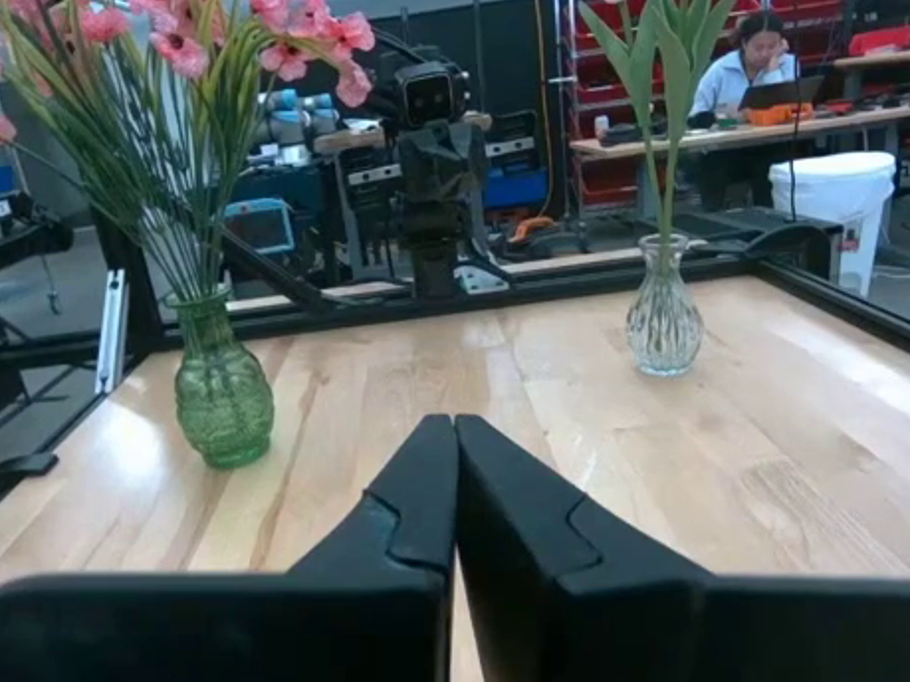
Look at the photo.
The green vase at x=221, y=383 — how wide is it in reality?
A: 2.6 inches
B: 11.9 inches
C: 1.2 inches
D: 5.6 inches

A: 2.6 inches

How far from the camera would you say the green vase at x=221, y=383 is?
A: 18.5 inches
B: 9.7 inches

A: 18.5 inches

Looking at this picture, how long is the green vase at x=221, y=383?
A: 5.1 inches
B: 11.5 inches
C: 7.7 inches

A: 5.1 inches

